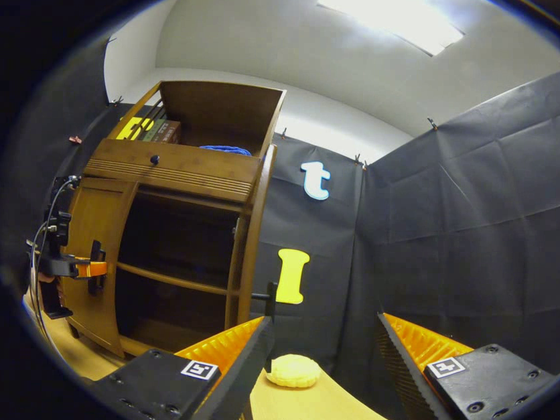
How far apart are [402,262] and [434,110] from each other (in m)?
2.028

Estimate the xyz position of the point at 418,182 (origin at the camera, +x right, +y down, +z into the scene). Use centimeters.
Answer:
(60.4, -14.7, 79.8)

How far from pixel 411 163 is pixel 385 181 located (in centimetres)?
21.2

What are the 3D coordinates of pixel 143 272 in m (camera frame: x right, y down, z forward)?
(-0.346, 0.164, 0.431)

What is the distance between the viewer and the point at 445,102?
1432 millimetres

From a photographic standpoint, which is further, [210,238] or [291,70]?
[291,70]

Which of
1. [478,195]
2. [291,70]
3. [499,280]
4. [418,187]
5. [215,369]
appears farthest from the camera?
[291,70]

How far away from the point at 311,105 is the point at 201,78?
1223mm

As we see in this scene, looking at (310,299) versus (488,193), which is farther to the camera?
(310,299)

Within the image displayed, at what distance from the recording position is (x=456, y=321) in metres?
0.400

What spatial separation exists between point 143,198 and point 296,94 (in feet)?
6.449

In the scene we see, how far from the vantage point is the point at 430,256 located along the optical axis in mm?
618

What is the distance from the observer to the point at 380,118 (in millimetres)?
2066

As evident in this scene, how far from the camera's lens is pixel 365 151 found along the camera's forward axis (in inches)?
71.25

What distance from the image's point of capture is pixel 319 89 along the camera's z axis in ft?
6.257

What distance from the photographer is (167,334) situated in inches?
24.49

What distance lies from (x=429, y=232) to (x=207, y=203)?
757 millimetres

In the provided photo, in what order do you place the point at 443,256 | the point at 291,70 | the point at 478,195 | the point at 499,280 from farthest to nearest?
the point at 291,70 > the point at 443,256 > the point at 478,195 > the point at 499,280

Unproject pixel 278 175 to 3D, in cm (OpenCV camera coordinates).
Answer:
(-0.9, -21.6, 119.4)

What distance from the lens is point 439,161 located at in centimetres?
70.3

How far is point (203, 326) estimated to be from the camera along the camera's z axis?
2.303ft

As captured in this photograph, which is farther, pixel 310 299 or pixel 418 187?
pixel 310 299

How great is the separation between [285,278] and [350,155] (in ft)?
3.464
